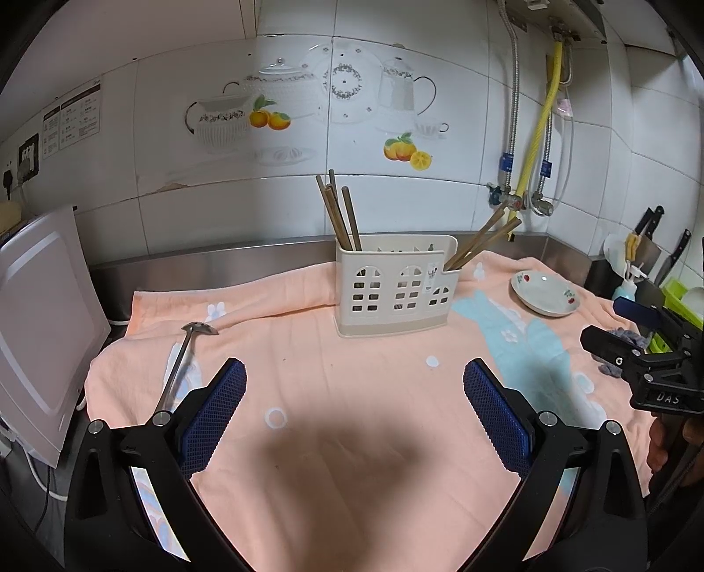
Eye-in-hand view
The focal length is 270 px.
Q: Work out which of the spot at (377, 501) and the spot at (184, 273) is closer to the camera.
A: spot at (377, 501)
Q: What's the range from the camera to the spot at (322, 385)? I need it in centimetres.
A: 32.0
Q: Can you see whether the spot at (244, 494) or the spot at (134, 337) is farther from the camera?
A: spot at (134, 337)
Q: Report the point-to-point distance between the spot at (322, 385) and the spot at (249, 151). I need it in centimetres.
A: 35.5
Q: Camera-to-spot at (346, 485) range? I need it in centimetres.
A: 20.7
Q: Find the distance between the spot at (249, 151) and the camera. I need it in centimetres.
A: 36.0
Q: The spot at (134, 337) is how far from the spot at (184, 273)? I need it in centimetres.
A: 14.0
